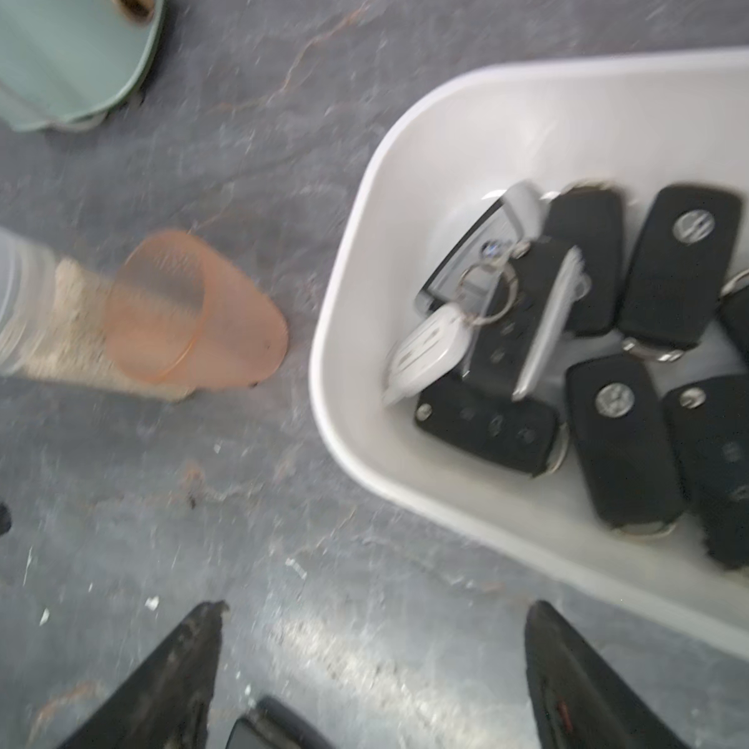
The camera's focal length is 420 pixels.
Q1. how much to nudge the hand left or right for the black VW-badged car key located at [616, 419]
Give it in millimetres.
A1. right: 98

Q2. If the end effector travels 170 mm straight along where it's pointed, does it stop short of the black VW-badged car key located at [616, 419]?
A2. No

